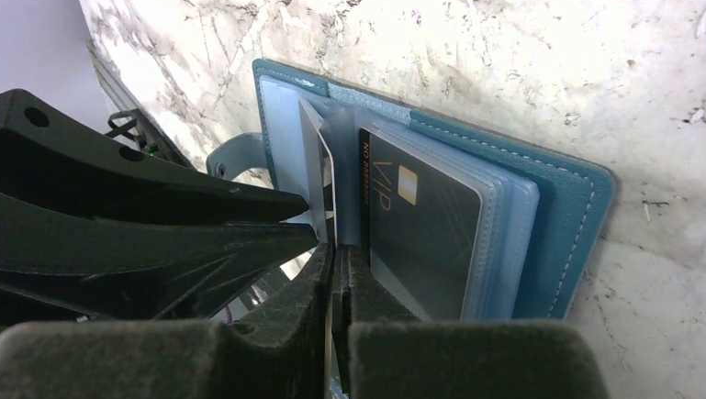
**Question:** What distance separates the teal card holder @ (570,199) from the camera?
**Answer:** Close to 3.6 inches.

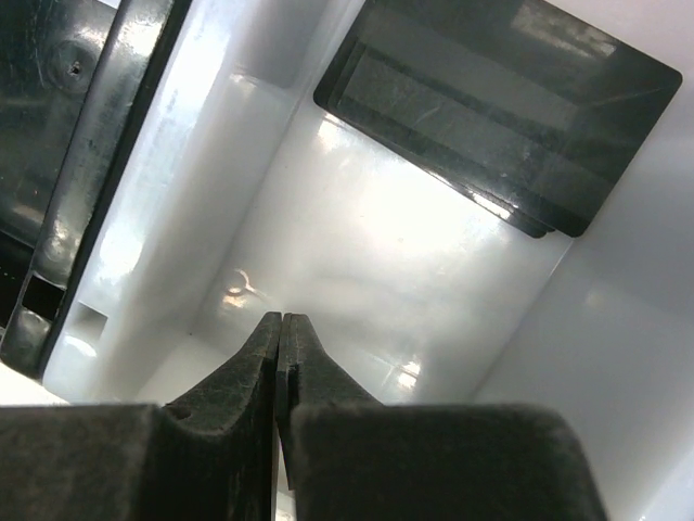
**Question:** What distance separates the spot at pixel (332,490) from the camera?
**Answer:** Close to 1.2 inches.

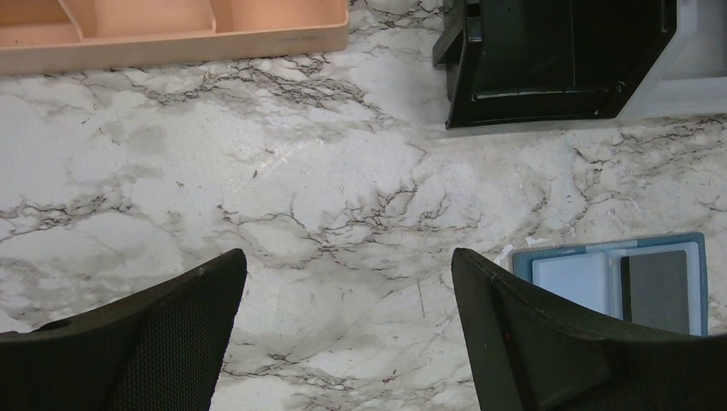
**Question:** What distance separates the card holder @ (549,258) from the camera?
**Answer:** Close to 11.2 inches.

